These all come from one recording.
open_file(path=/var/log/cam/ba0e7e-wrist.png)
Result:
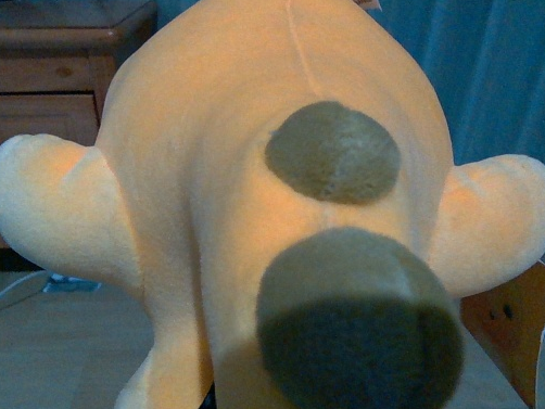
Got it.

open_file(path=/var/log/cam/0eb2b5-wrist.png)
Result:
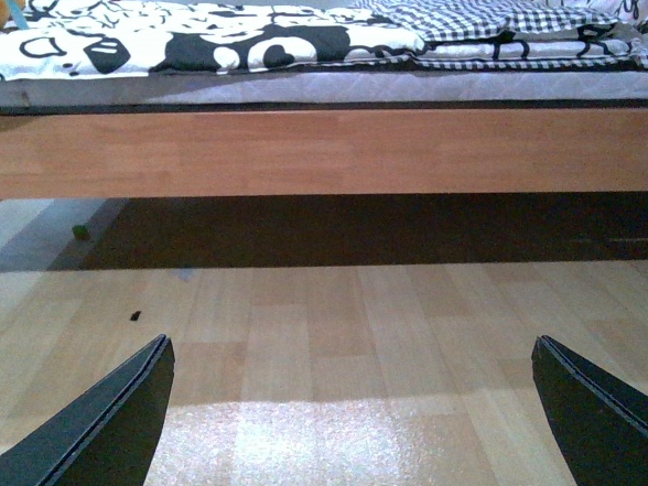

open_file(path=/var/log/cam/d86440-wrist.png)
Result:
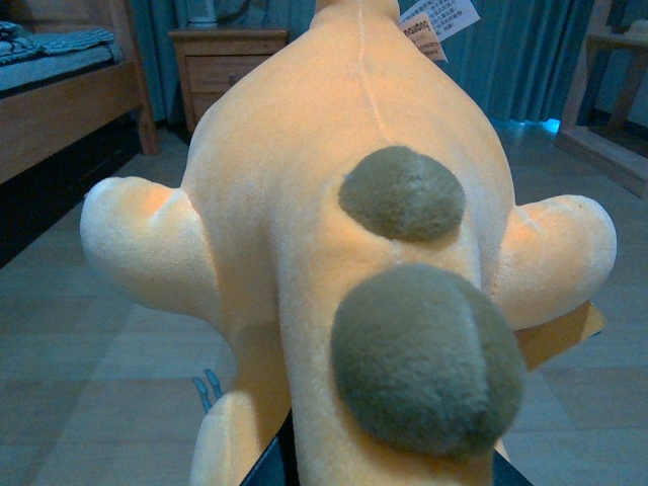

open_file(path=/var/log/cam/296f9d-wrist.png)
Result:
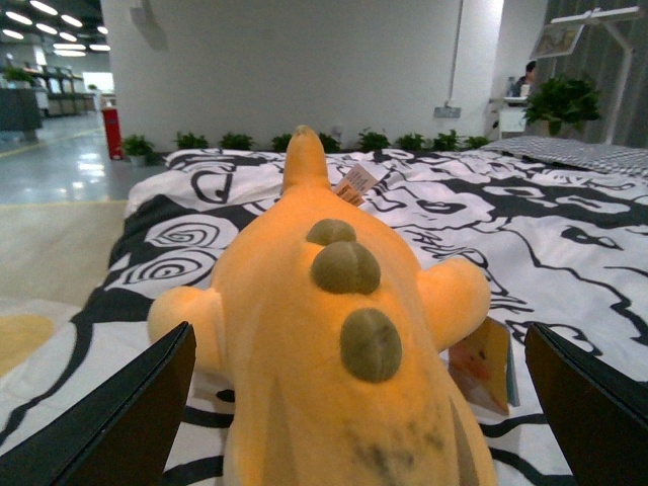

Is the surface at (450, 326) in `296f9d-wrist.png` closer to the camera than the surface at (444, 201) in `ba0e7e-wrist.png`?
no
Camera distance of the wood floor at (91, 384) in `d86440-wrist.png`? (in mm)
749
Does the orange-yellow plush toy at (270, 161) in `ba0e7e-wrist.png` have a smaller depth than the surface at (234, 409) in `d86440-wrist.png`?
yes
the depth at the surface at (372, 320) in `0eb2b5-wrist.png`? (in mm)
943
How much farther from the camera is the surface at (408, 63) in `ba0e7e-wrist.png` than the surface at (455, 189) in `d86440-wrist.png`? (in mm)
61
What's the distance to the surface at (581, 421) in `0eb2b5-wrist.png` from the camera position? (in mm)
85
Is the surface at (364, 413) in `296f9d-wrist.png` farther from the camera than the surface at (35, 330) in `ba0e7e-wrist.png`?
no
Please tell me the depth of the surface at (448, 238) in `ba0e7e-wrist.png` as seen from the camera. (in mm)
120
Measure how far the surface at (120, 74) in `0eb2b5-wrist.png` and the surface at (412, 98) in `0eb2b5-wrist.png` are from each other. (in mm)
527
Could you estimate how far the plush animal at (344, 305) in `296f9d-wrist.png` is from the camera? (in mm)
118
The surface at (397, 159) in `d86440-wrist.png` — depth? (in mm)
63
